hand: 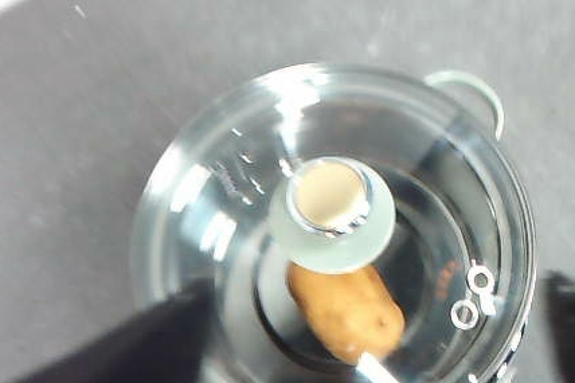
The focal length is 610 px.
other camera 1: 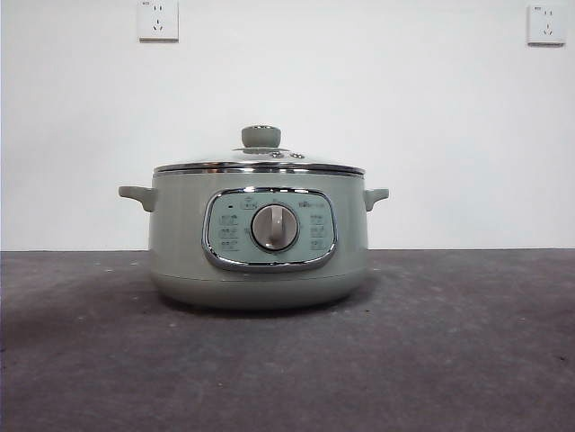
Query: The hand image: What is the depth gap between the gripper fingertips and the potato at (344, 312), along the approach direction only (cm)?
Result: 23.3 cm
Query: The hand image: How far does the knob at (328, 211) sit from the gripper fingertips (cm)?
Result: 20.1 cm
